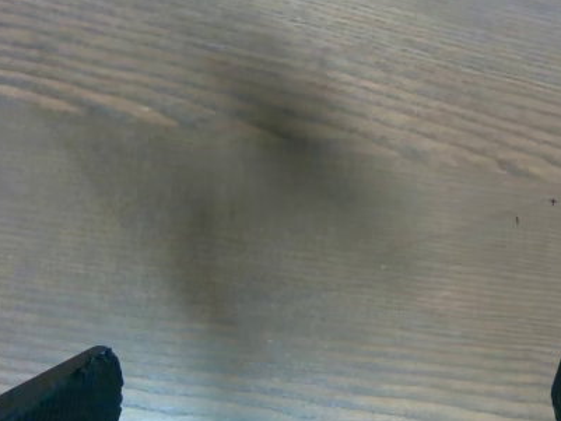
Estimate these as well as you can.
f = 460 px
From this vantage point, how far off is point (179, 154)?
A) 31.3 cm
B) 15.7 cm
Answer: A
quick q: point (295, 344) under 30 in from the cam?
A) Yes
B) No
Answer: A
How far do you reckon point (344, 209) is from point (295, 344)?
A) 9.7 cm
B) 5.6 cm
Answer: A
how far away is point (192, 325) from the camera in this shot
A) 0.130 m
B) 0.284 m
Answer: B
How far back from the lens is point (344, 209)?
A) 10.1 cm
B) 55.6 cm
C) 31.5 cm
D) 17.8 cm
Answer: C
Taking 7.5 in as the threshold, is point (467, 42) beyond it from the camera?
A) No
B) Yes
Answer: B
